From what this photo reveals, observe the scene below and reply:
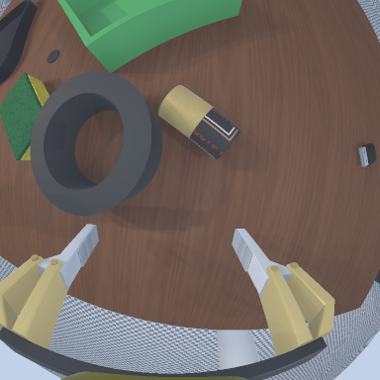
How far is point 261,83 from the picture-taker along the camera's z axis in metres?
0.152

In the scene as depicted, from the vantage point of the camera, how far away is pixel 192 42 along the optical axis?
146 millimetres

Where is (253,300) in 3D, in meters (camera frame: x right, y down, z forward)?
(0.080, 0.129, 0.178)

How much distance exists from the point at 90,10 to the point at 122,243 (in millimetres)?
316

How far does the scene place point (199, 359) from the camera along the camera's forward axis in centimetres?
120.2

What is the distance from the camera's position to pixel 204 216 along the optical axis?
6.54 inches

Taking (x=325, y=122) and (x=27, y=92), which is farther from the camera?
(x=325, y=122)

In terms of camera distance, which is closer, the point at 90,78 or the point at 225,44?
the point at 90,78

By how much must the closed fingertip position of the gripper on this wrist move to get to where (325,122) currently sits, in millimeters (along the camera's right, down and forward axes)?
(173, -108, 28)

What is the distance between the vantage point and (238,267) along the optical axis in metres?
0.172

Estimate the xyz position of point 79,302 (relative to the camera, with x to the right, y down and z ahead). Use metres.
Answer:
(-0.909, 0.980, 1.126)

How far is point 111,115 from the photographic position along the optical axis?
0.508 feet

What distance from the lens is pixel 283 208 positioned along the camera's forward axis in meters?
0.166

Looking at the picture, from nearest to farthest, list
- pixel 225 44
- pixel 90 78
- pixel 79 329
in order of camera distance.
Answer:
pixel 90 78
pixel 225 44
pixel 79 329

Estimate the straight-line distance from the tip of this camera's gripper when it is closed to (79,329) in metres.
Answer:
2.011

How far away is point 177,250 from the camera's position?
0.558 ft

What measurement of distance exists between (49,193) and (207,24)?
236mm

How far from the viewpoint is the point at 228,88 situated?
0.153 meters

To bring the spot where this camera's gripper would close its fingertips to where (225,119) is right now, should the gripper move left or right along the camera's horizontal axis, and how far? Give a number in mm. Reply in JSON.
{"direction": "right", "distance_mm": 45}

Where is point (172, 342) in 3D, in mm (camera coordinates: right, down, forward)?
(-96, 1323, 1167)

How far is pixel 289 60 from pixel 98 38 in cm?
19.5

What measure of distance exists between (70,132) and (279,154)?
0.206 metres

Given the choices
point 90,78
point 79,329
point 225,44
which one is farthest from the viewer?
point 79,329

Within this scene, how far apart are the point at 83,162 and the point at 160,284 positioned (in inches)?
6.06

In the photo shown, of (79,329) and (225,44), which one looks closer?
(225,44)

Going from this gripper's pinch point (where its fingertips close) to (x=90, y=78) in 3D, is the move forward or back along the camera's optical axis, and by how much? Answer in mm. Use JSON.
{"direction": "back", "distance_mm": 23}

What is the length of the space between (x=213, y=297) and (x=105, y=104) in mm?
225
